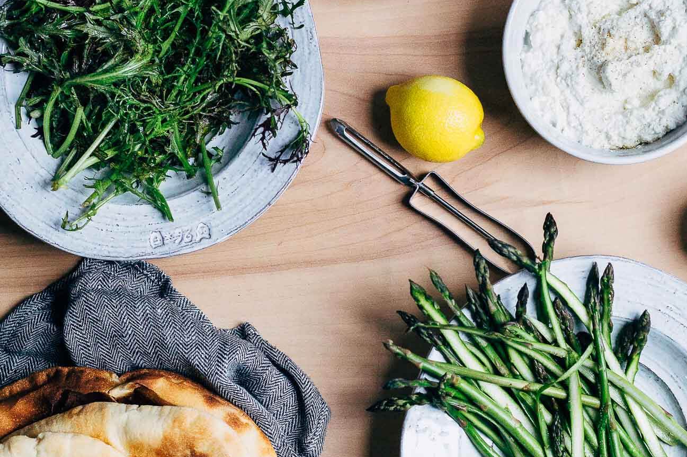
Measure the straight-line distance from the bowl of ricotta cheese at (618, 48) to the metal vegetable peeler at (438, 199). [centimetres]
17.7 centimeters
The bowl of ricotta cheese at (618, 48) — depth in centimetres?
79.0 centimeters
Looking at this photo, what's the depth of the lemon at (436, 118) in centimetres?
79.4 centimeters
Straight-line distance, the lemon at (436, 118) to the point at (136, 135) in centimetres?
21.4 centimeters
Estimate the distance between the camera and the metal vegetable peeler at (438, 199). [centimetres]
84.6 centimeters
Guess how far the point at (560, 331) is from the lens. [centimetres]
81.0 centimeters
Determine the additional camera distance of the point at (337, 338) over the point at (131, 46). [centimetres]
11.6 centimeters
Looking at this photo, what's the depth of the point at (136, 135) in centimetres?
76.2 centimeters
